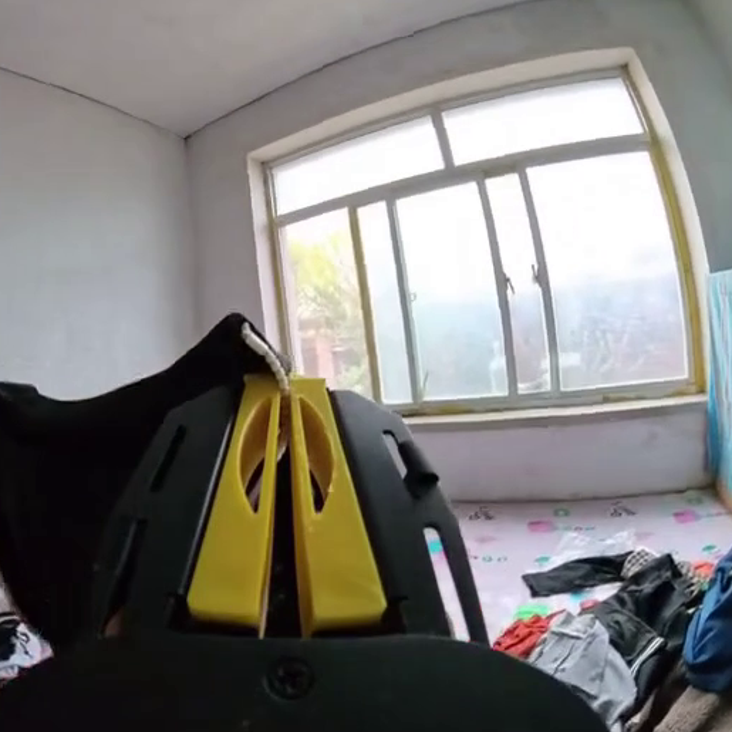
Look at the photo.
The range from the camera to the spot at pixel column 619, row 411 is 1.85 metres.
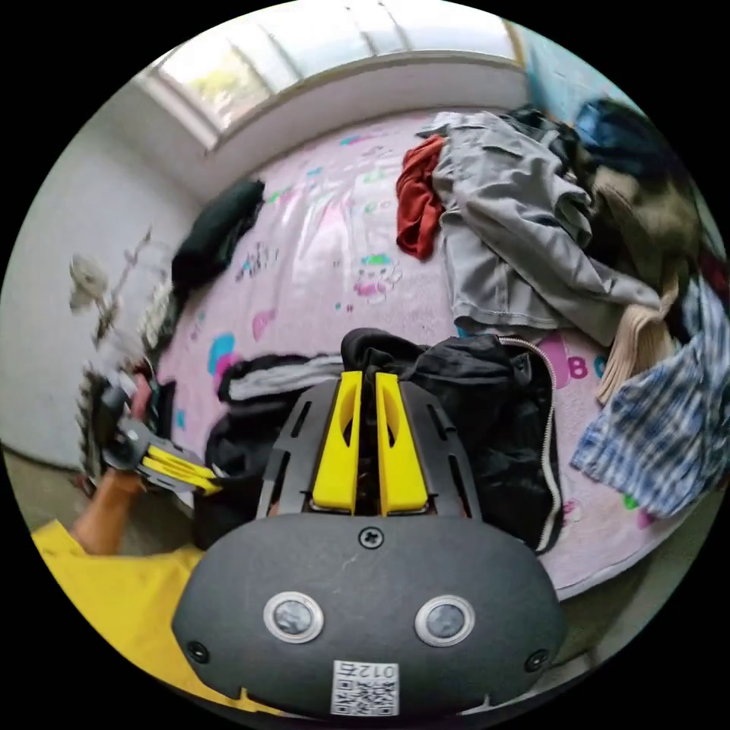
The range from the camera to the spot at pixel column 212, row 376 is 0.54 metres.
